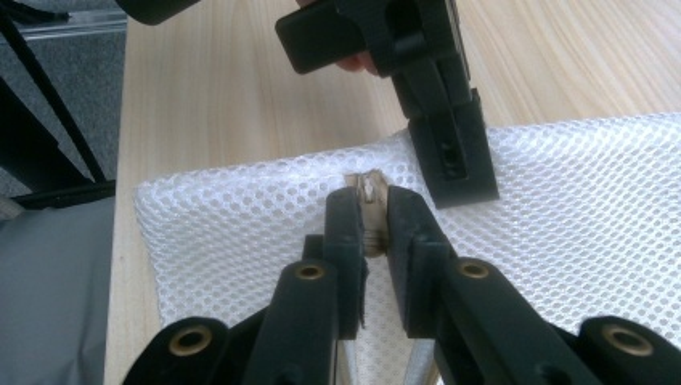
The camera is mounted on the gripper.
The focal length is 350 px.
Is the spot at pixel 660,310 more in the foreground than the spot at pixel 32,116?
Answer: yep
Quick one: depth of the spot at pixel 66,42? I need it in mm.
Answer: 1019
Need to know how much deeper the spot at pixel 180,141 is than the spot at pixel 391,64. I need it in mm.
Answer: 73
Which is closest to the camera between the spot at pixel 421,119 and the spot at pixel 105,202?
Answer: spot at pixel 421,119
